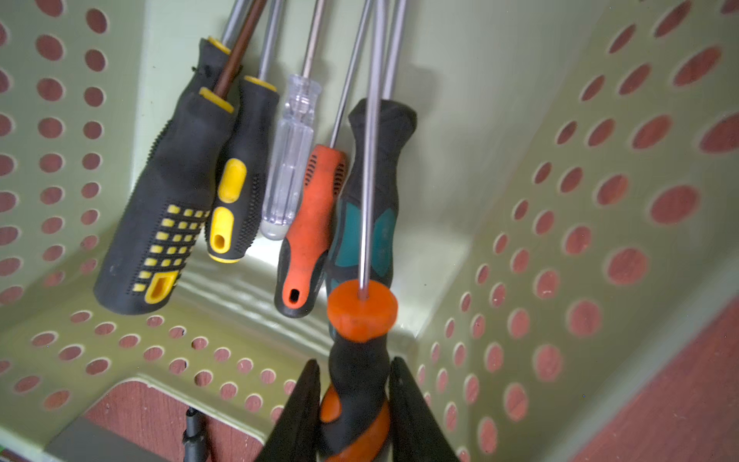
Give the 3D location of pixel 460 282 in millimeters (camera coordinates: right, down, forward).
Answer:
(51, 25, 132)

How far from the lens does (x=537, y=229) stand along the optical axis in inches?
3.65

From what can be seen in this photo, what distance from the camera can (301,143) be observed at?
0.427 feet

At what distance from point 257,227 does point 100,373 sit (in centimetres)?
9.9

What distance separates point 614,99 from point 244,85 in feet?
0.458

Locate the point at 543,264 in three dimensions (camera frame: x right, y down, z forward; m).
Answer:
(0.060, 0.011, 0.084)

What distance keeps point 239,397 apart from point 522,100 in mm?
195

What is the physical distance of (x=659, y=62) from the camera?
7.0cm

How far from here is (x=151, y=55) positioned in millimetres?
132

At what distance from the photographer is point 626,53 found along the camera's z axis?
82mm

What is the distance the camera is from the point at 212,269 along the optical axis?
163mm

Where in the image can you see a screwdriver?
(361, 312)

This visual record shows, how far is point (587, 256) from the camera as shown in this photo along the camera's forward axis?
0.070m

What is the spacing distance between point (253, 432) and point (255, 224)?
96 mm

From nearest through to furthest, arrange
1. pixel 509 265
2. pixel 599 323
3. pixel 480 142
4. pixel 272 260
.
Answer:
pixel 599 323
pixel 509 265
pixel 480 142
pixel 272 260

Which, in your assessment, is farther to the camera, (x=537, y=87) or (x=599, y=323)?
(x=537, y=87)

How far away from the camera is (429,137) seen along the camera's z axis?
0.124m

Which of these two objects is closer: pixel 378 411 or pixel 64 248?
pixel 378 411
